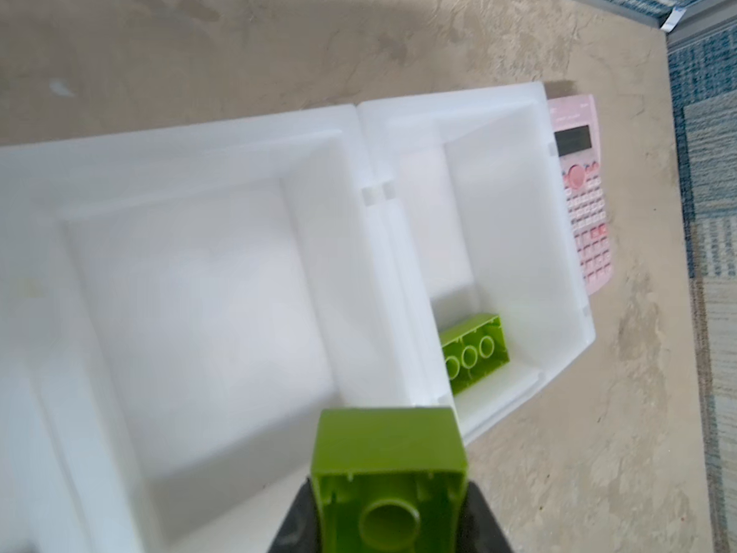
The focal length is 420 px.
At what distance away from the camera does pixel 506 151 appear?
0.24 m

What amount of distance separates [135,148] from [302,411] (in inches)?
5.98

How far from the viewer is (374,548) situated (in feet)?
0.30

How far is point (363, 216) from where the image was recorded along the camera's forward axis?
16.8cm

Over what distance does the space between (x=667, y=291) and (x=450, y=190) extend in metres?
0.31

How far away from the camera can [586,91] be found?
1.216 ft

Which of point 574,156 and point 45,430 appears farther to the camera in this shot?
point 574,156

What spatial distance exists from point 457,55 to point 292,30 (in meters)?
0.12

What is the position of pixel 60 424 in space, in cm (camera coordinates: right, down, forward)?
(-8.4, 3.8, 12.1)

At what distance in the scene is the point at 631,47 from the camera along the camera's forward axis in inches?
16.10

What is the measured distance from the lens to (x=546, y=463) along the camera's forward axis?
0.34m

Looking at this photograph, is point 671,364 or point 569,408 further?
point 671,364

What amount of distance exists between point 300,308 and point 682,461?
18.00 inches

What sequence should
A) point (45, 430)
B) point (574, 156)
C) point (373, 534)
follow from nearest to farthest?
1. point (373, 534)
2. point (45, 430)
3. point (574, 156)

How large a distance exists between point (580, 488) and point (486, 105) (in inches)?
12.41

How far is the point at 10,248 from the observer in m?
0.12

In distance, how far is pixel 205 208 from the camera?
210 millimetres

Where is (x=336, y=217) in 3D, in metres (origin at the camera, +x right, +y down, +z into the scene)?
(-0.014, -0.025, 0.184)

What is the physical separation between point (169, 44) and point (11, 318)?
0.485ft

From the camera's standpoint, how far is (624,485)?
15.18 inches

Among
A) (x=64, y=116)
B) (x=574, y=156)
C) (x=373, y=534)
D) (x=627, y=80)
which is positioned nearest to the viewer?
(x=373, y=534)

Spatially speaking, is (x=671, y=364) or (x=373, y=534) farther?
(x=671, y=364)

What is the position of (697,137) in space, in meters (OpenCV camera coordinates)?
(0.401, -0.158, 0.486)
